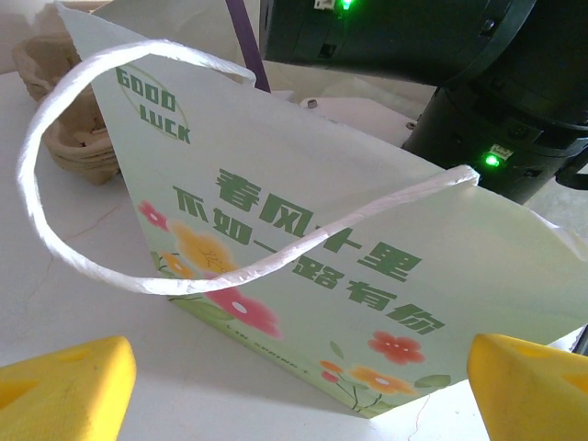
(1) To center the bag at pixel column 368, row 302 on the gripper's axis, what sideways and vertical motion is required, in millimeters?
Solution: right by 30 / down by 28
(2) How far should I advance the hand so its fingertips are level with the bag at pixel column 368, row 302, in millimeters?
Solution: 57
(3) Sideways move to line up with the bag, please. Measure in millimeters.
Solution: right by 30
